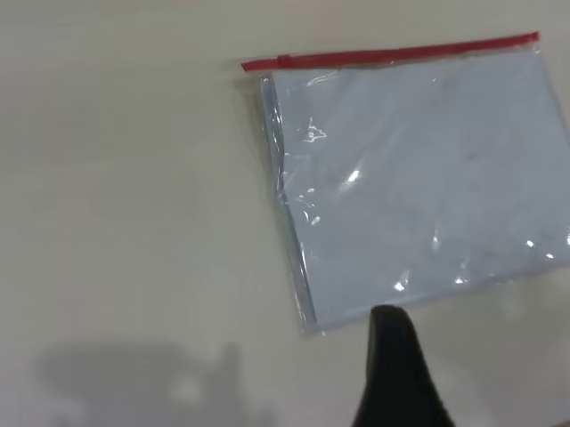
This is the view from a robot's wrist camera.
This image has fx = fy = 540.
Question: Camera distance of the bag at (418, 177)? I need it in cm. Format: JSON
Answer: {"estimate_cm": 46.4}

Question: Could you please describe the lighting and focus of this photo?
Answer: Dim and slightly soft, with bright glare spots on the plastic.

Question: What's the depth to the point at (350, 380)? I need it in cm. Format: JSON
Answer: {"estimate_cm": 41.6}

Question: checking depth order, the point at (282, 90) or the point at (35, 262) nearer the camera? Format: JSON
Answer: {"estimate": "point at (35, 262)"}

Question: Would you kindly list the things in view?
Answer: A clear zip pouch with pale contents, a pale surface, and a dark gripper finger.

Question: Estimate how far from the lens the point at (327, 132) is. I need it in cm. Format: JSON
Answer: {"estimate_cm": 45.3}

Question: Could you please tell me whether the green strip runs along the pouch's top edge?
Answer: The strip is red, not green.

